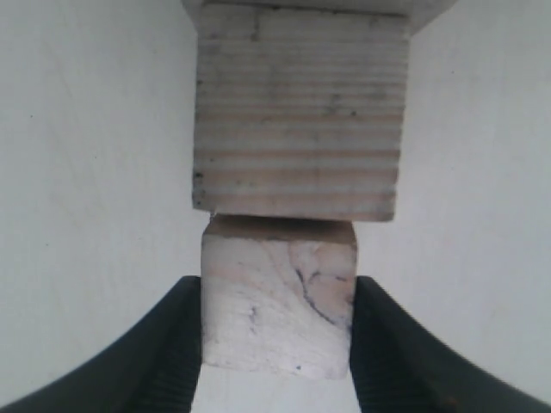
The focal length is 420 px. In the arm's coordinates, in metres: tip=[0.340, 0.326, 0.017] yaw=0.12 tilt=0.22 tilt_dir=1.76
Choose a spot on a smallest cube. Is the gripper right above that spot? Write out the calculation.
Smallest cube: at (278, 310)
Going straight down, the gripper lands at: (272, 303)
Gap right in the image ≈ 0.001 m
Gap up in the image ≈ 0.009 m
Image right, in the arm's axes = (cos(yaw), sin(yaw)) = (cos(0.12), sin(0.12)) = (0.993, 0.120)
Image up, in the arm's axes = (-sin(yaw), cos(yaw)) = (-0.120, 0.993)
Move = gap right × image right + gap up × image up = 0.001 × (0.993, 0.120) + 0.009 × (-0.120, 0.993) = (0.000, 0.009) m
Target = tip + move = (0.340, 0.326) + (0.000, 0.009) = (0.340, 0.335) m
Distance to move = √(0.000² + 0.009²) = 0.009 m
Lined up (within 0.02 m)? 0.009 < 0.02, so yes
